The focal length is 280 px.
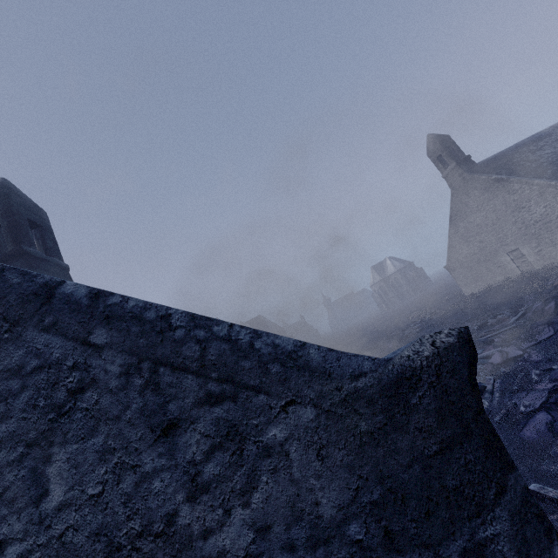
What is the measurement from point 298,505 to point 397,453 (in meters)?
0.52

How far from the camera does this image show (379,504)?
129 centimetres

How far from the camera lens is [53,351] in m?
1.54

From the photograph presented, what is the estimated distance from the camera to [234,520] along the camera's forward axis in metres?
1.31

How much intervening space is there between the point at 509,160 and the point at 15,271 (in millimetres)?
27912

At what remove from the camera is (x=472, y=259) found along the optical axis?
24.0 metres

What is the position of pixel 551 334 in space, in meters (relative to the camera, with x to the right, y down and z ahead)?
(8.03, 1.63, 8.22)

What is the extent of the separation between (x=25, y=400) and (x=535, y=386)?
882 cm

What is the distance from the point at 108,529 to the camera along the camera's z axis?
1328mm

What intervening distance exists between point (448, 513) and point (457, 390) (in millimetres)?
540

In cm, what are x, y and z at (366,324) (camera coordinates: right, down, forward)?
(1960, 1024, 6241)

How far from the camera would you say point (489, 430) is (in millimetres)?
1397

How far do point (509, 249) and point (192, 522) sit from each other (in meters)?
26.2

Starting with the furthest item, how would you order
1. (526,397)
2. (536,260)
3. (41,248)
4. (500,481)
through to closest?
(536,260), (41,248), (526,397), (500,481)

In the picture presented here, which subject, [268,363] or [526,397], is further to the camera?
[526,397]

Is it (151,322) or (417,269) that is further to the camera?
(417,269)

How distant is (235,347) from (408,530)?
45.6 inches

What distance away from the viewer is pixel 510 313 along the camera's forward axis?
42.0 feet

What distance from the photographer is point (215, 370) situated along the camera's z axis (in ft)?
4.82

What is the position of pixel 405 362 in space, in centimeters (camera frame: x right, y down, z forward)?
(67, 44, 147)

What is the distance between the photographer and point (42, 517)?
135 centimetres

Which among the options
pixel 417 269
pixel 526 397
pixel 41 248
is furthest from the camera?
pixel 417 269

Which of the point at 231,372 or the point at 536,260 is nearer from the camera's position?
the point at 231,372
